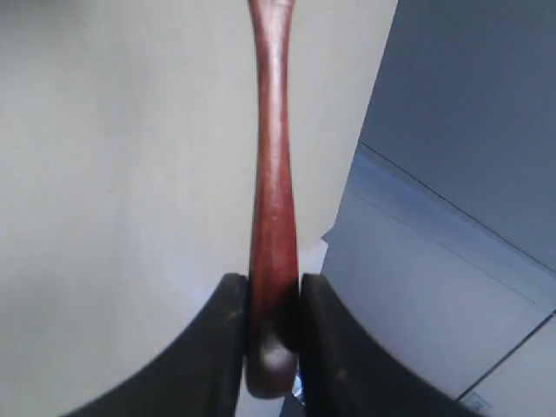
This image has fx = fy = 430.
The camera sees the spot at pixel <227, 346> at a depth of 80 millimetres.
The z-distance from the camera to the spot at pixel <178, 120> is 321 millimetres.
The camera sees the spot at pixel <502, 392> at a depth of 1067 millimetres.
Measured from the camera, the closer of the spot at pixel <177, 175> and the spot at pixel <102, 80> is the spot at pixel <102, 80>.
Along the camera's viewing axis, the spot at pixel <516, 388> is 1033 millimetres out.
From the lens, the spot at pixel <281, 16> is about 111 millimetres away.
